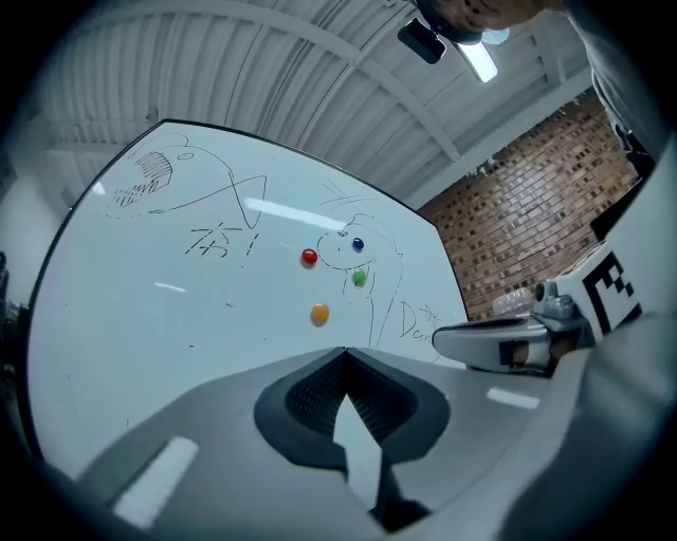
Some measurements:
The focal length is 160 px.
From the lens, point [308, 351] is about 21.0 cm away.
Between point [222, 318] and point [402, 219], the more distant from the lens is point [402, 219].
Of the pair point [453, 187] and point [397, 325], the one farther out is point [453, 187].
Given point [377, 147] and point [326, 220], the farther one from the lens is point [377, 147].
